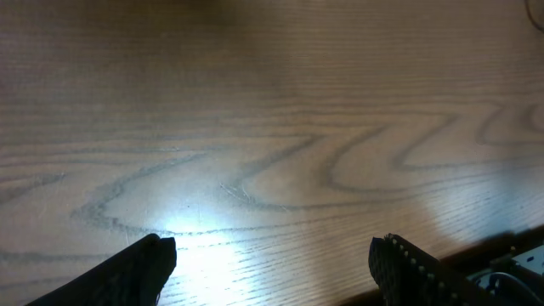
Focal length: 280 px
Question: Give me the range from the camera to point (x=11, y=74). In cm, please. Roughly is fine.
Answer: 19 cm

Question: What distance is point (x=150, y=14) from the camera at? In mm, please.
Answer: 209 mm

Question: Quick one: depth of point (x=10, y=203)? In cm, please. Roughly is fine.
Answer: 20 cm

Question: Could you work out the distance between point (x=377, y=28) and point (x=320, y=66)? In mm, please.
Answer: 78 mm

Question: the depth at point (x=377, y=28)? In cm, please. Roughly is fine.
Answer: 28 cm

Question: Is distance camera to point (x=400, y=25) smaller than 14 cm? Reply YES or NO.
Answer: NO

